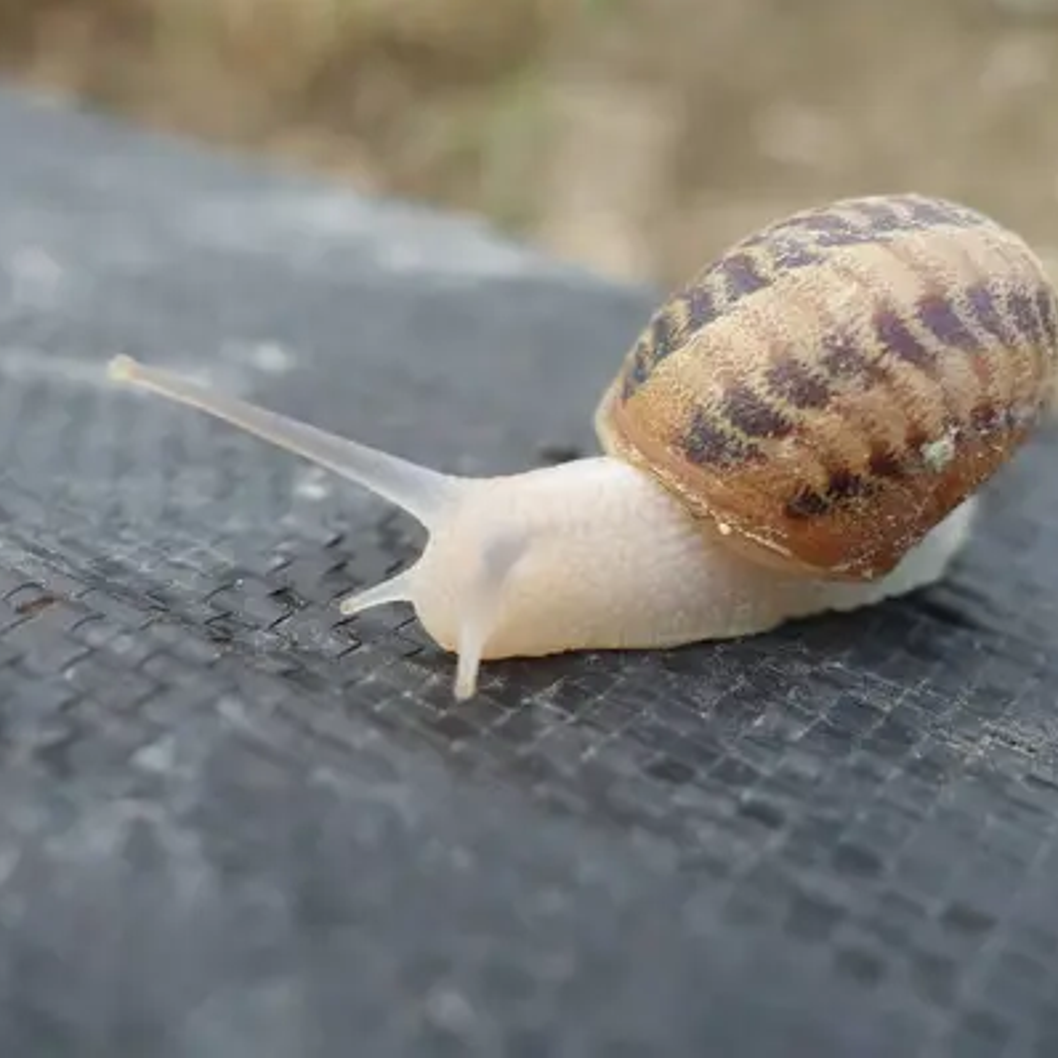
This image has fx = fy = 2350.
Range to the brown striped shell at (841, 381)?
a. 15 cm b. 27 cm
a. 15 cm

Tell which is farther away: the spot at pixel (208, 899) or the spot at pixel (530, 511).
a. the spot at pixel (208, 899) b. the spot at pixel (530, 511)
b. the spot at pixel (530, 511)

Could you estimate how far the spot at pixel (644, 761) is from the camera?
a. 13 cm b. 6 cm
a. 13 cm

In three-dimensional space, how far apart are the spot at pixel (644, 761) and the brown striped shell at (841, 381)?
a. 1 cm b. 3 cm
b. 3 cm

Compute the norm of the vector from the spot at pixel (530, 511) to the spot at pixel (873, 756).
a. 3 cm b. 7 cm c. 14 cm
a. 3 cm

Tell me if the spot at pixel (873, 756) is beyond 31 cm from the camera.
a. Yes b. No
b. No

